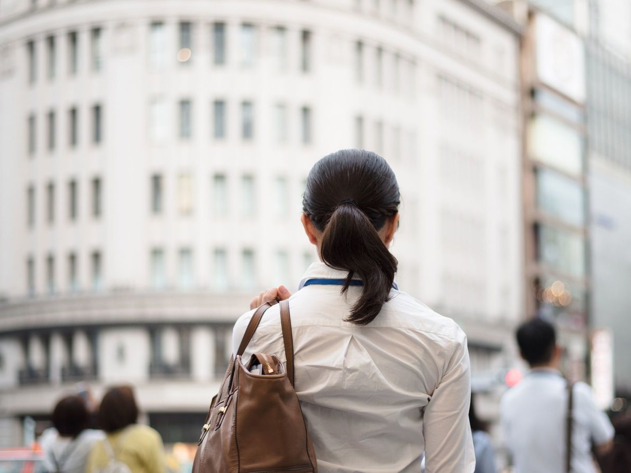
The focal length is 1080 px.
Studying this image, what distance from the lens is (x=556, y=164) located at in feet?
203

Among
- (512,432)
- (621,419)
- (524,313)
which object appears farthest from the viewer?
(524,313)

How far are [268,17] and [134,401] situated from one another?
138 feet

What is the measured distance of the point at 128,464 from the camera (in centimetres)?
606

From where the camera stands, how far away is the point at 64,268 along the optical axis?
45.6 m

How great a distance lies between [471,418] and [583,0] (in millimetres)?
65963

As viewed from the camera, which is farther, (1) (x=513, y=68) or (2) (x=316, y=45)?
(1) (x=513, y=68)

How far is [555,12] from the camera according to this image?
6637 cm

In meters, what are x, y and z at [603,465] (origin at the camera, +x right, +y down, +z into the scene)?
(2.05, 1.63, 7.60)

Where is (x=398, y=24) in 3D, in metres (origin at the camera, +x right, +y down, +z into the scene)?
(3.99, -10.13, 51.45)

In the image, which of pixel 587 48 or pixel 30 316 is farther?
pixel 587 48

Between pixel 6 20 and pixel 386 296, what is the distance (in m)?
50.1

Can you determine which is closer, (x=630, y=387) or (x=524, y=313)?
(x=524, y=313)

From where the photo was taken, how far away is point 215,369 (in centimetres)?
4402

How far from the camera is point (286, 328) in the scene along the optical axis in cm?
242

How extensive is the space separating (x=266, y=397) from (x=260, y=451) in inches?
4.4

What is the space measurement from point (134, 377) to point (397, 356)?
4192 centimetres

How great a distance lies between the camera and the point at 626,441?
7.95 m

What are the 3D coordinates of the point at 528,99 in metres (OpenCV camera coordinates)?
(11.97, -7.71, 60.26)

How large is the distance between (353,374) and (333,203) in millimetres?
415

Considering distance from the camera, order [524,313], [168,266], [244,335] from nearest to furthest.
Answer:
[244,335], [168,266], [524,313]

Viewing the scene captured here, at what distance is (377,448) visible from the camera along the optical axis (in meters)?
2.46

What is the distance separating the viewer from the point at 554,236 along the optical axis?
60.9 metres
